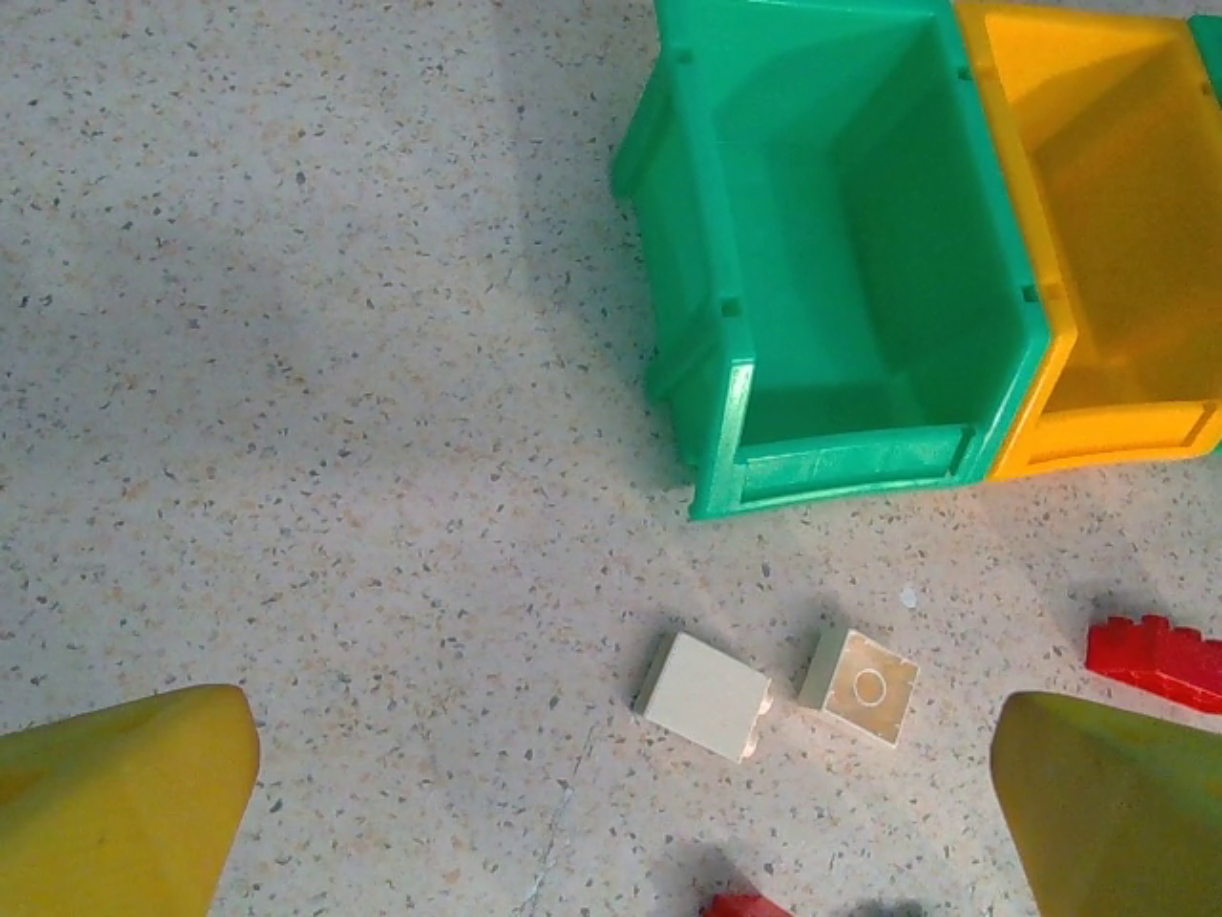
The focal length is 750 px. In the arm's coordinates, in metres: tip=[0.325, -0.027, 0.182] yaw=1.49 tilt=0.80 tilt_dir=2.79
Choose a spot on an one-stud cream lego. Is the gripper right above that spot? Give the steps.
One-stud cream lego: at (711, 698)
Where the gripper would land: (487, 698)
Offset right in the picture ≈ 0.074 m
Offset up in the picture ≈ 0.001 m
Picture right, in the arm's axes = (cos(yaw), sin(yaw)) = (cos(1.49), sin(1.49)) = (0.081, 0.997)
Picture up, in the arm's axes = (-sin(yaw), cos(yaw)) = (-0.997, 0.081)
Move = offset right × picture right + offset up × picture up = 0.074 × (0.081, 0.997) + 0.001 × (-0.997, 0.081) = (0.005, 0.074) m
Goal = tip + move = (0.325, -0.027) + (0.005, 0.074) = (0.330, 0.047) m
Distance to move = √(0.005² + 0.074²) = 0.074 m
Lined up (within 0.02 m)? 0.074 ≥ 0.02, so no
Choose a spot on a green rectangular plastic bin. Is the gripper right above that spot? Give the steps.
Green rectangular plastic bin: at (854, 325)
Where the gripper would land: (487, 698)
Offset right in the picture ≈ 0.149 m
Offset up in the picture ≈ 0.157 m
Picture right, in the arm's axes = (cos(yaw), sin(yaw)) = (cos(1.49), sin(1.49)) = (0.081, 0.997)
Picture up, in the arm's axes = (-sin(yaw), cos(yaw)) = (-0.997, 0.081)
Move = offset right × picture right + offset up × picture up = 0.149 × (0.081, 0.997) + 0.157 × (-0.997, 0.081) = (-0.144, 0.161) m
Goal = tip + move = (0.325, -0.027) + (-0.144, 0.161) = (0.181, 0.134) m
Distance to move = √((-0.144)² + 0.161²) = 0.216 m
Lined up (within 0.02 m)? 0.216 ≥ 0.02, so no
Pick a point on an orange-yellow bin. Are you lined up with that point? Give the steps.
Orange-yellow bin: at (1100, 106)
Where the gripper would land: (487, 698)
Offset right in the picture ≈ 0.258 m
Offset up in the picture ≈ 0.261 m
Picture right, in the arm's axes = (cos(yaw), sin(yaw)) = (cos(1.49), sin(1.49)) = (0.081, 0.997)
Picture up, in the arm's axes = (-sin(yaw), cos(yaw)) = (-0.997, 0.081)
Move = offset right × picture right + offset up × picture up = 0.258 × (0.081, 0.997) + 0.261 × (-0.997, 0.081) = (-0.239, 0.278) m
Goal = tip + move = (0.325, -0.027) + (-0.239, 0.278) = (0.086, 0.251) m
Distance to move = √((-0.239)² + 0.278²) = 0.367 m
Lined up (within 0.02 m)? 0.367 ≥ 0.02, so no
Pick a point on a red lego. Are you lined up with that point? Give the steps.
Red lego: at (1156, 658)
Where the gripper would land: (487, 698)
Offset right in the picture ≈ 0.256 m
Offset up in the picture ≈ 0.017 m
Picture right, in the arm's axes = (cos(yaw), sin(yaw)) = (cos(1.49), sin(1.49)) = (0.081, 0.997)
Picture up, in the arm's axes = (-sin(yaw), cos(yaw)) = (-0.997, 0.081)
Move = offset right × picture right + offset up × picture up = 0.256 × (0.081, 0.997) + 0.017 × (-0.997, 0.081) = (0.004, 0.257) m
Goal = tip + move = (0.325, -0.027) + (0.004, 0.257) = (0.329, 0.230) m
Distance to move = √(0.004² + 0.257²) = 0.257 m
Lined up (within 0.02 m)? 0.257 ≥ 0.02, so no
